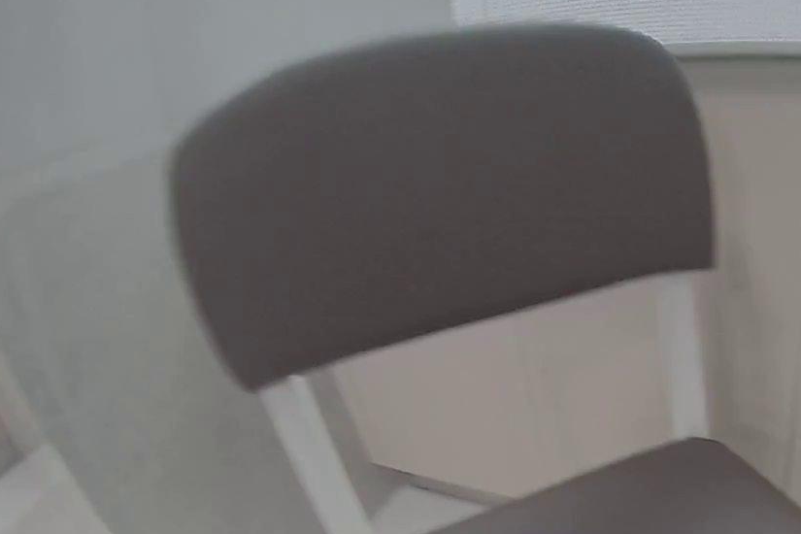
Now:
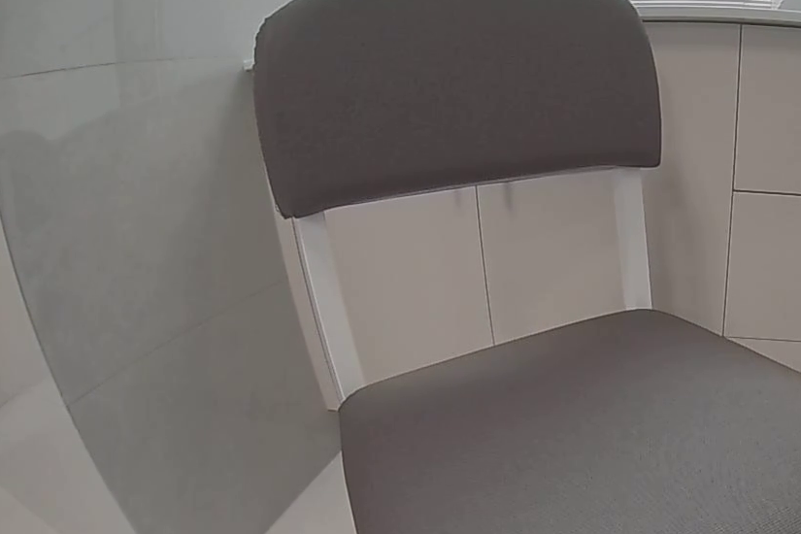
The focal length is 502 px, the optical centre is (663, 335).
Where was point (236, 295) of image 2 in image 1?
hidden
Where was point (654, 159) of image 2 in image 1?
[707, 262]
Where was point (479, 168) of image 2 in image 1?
[470, 315]
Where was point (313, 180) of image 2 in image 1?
[264, 358]
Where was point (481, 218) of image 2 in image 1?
hidden
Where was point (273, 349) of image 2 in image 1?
hidden
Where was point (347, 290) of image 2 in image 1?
[381, 356]
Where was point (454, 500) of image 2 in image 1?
out of view
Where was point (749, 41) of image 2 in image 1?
out of view
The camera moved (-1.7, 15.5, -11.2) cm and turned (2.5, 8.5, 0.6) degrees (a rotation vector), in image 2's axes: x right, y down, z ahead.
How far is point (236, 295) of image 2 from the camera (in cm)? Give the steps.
Match in image 1: hidden, so can't triangulate
Estimated depth ≈ 67.2 cm
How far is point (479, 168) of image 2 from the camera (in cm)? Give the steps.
Match in image 1: (470, 315)
Lens distortion: too large to triangulate
Estimated depth ≈ 43.0 cm
